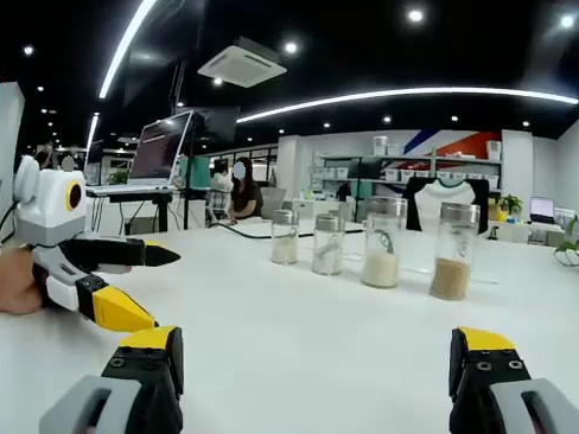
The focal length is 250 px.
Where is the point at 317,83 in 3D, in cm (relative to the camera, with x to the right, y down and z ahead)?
(43.1, -231.7, 388.5)

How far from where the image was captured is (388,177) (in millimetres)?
4959

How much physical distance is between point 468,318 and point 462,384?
7.78 inches

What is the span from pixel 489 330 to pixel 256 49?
3.257 m

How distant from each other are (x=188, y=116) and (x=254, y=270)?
1.846 feet

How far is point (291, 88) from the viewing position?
13.544ft

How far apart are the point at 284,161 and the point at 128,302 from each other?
5772 millimetres

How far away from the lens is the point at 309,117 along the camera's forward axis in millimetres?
5616

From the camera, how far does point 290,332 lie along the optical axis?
0.201 metres

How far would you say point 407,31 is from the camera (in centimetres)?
208.5

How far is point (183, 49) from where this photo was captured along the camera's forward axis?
54.3cm

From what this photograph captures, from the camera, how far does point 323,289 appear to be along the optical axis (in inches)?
12.08

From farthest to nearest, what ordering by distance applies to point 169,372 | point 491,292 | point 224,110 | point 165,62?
point 224,110 > point 165,62 > point 491,292 > point 169,372

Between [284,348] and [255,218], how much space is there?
225.0 cm

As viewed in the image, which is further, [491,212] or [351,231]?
[491,212]

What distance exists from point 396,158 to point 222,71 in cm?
381.6

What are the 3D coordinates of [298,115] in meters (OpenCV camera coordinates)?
(0.167, -2.348, 5.470)

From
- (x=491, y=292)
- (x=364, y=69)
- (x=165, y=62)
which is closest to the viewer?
(x=491, y=292)

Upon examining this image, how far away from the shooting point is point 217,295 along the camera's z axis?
27.0 centimetres

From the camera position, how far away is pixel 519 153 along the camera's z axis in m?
3.100

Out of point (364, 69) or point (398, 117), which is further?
point (398, 117)

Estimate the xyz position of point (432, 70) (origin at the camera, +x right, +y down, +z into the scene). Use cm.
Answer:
(205.5, -221.8, 280.6)

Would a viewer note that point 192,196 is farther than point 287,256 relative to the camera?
Yes
